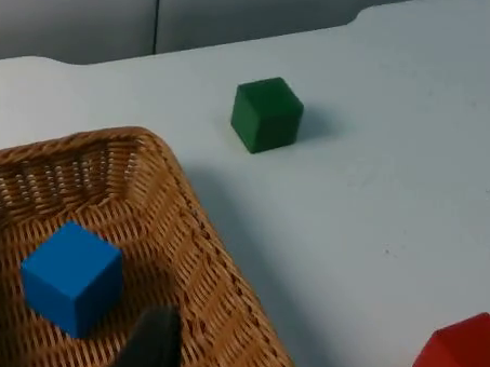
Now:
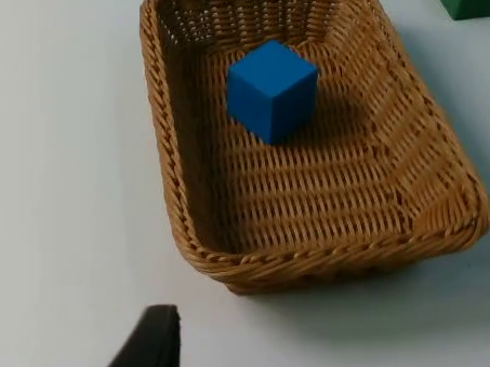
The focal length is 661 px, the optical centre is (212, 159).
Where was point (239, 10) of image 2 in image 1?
[30, 177]
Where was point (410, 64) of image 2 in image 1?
[214, 235]
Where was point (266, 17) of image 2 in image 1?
[61, 181]
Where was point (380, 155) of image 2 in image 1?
[196, 331]
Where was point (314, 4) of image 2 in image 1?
[111, 162]
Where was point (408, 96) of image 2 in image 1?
[215, 271]
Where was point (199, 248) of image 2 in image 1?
out of view
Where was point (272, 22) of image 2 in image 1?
[68, 184]
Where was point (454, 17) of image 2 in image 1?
[251, 151]
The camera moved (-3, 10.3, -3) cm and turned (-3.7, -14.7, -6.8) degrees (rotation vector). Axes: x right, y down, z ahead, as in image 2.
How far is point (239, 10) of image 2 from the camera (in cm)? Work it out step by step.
Same point in image 1: (30, 177)
Lens distortion: small
Corrected for the turn = (30, 177) rotated by (3.7, 14.7, 6.8) degrees = (205, 123)
Disparity in y = 123 - 10 = 113 px
Pixels from centre = 123 - 159 = -36 px
Depth = (focal length * move down - pixels from centre * move ahead) / disparity = (661 * 10.3 - (-36) * (-3)) / 113 = (6808.3 - 108) / 113 = 6700.3 / 113 = 59.3 cm
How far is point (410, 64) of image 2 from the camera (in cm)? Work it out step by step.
Same point in image 1: (214, 235)
Lens distortion: small
Corrected for the turn = (214, 235) rotated by (3.7, 14.7, 6.8) degrees = (380, 204)
Disparity in y = 204 - 64 = 140 px
Pixels from centre = 204 - 159 = 45 px
Depth = (focal length * move down - pixels from centre * move ahead) / disparity = (661 * 10.3 - 45 * (-3)) / 140 = (6808.3 - (-135)) / 140 = 6943.3 / 140 = 49.6 cm
